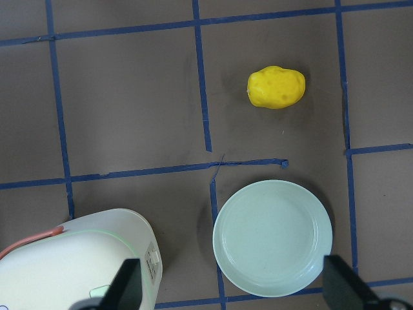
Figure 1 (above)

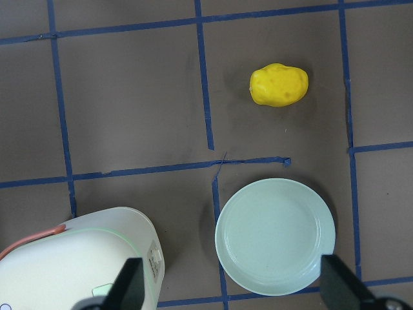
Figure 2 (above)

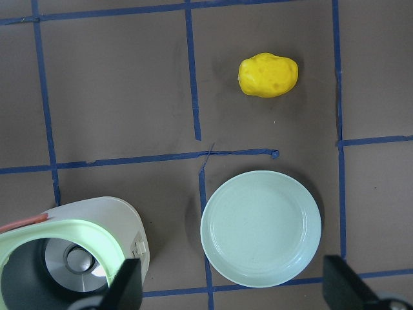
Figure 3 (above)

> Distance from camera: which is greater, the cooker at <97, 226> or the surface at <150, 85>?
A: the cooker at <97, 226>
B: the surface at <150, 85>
B
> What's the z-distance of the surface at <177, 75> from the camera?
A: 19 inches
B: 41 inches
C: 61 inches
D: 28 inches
A
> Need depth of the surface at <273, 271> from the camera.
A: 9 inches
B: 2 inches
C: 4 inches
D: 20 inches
D
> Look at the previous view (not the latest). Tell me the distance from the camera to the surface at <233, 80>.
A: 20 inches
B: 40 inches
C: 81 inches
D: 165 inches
A
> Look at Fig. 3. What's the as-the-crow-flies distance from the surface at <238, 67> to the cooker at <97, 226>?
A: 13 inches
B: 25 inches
A
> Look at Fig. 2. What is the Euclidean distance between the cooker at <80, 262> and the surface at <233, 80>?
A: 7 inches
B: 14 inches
B
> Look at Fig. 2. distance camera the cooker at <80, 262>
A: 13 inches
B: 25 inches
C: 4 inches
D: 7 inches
A
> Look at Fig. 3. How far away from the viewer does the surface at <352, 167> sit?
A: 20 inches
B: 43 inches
A
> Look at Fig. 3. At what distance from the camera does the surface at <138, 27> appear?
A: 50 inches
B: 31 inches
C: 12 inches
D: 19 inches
D
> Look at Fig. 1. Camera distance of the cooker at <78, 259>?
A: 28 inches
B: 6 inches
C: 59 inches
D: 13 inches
D
